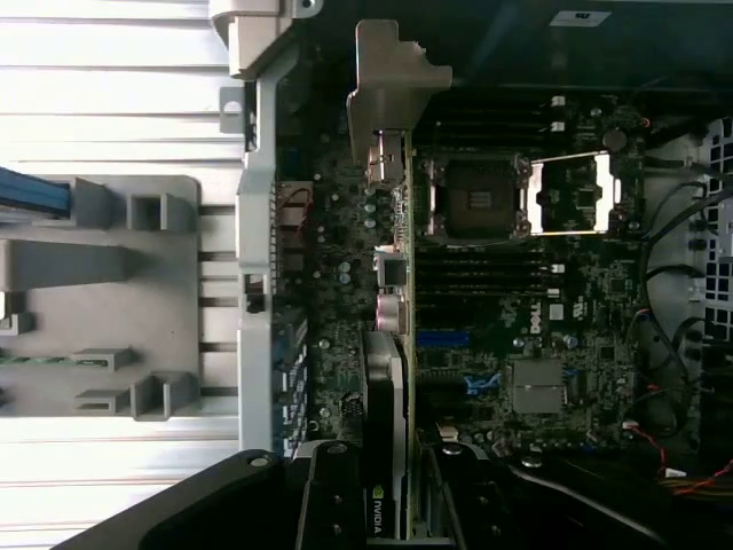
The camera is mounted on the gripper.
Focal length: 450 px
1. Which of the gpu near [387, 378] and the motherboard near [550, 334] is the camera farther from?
the motherboard
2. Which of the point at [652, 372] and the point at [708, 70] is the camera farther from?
the point at [652, 372]
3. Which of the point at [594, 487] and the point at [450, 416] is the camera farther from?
the point at [450, 416]
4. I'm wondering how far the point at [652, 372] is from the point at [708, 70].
0.246 m
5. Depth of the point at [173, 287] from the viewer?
0.388 m
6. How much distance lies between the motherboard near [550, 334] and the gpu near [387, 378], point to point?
0.294 m
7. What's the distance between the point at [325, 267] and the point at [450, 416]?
0.165 m
